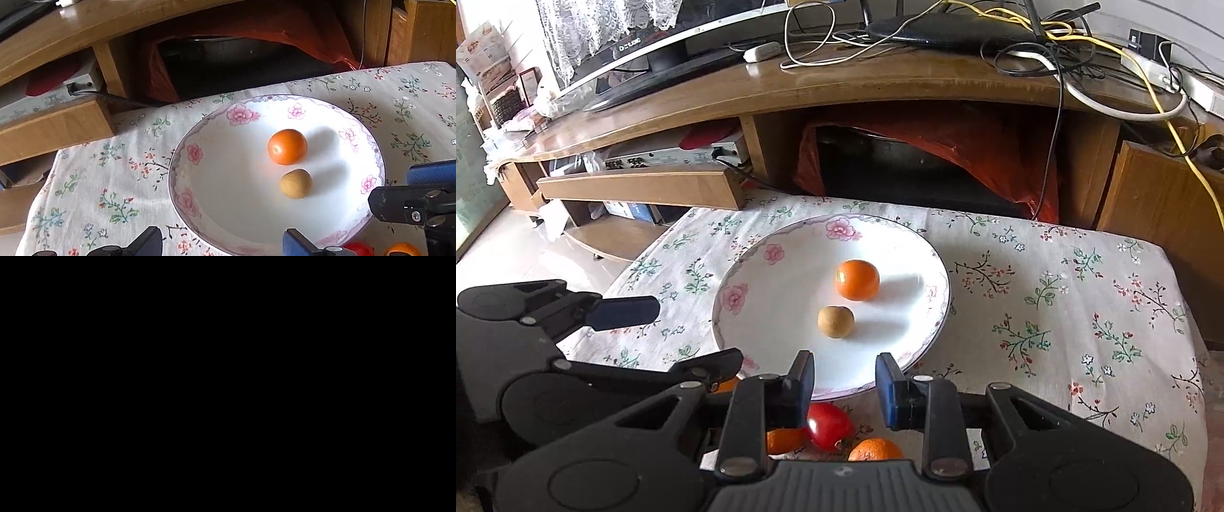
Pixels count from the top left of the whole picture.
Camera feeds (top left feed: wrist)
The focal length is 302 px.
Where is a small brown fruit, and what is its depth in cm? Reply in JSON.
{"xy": [296, 183], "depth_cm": 23.9}
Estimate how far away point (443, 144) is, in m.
0.259
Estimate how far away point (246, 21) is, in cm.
39.6
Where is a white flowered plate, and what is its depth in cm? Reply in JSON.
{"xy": [184, 143], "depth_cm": 27.8}
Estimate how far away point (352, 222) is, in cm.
20.6
